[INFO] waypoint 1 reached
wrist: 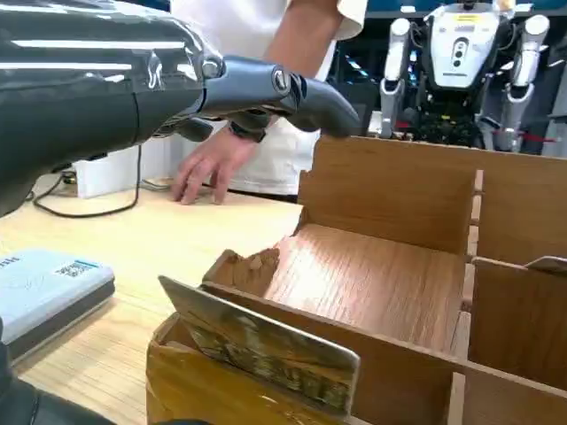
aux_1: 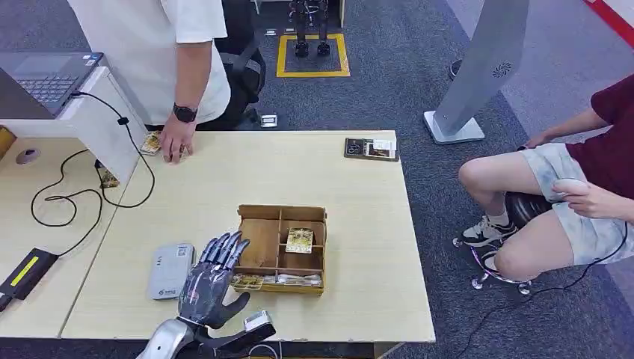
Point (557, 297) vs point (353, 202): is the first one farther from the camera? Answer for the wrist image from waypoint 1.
no
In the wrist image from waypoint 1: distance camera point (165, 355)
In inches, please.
5.2 inches
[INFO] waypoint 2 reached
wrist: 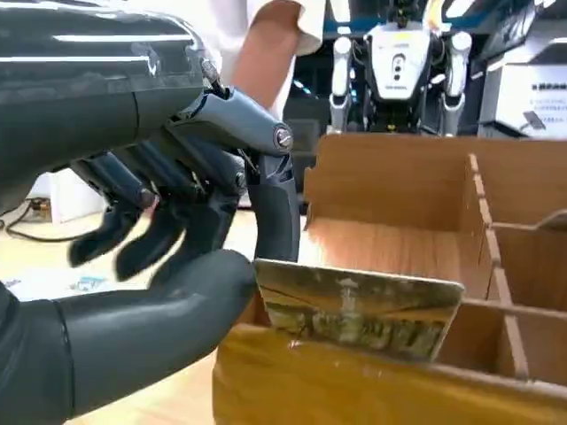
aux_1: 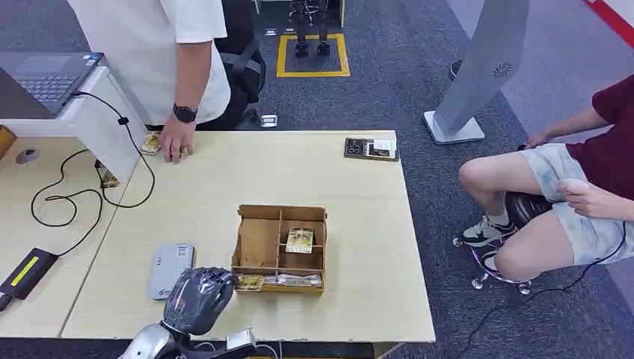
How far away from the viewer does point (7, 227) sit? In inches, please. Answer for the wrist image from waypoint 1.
16.0 inches
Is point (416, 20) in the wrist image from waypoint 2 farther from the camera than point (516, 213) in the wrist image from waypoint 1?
yes
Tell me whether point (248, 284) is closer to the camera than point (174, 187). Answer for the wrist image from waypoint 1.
yes
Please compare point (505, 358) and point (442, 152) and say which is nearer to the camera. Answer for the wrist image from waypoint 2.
point (505, 358)
